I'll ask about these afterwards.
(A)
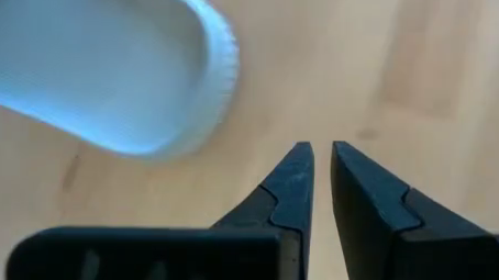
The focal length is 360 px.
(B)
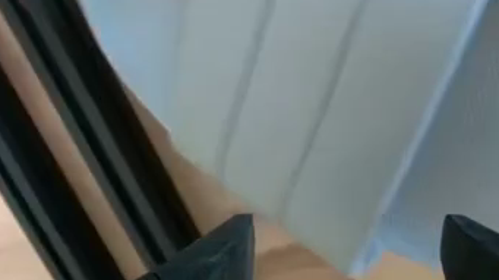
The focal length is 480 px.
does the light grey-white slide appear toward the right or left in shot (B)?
right
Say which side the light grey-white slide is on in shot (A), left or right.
left
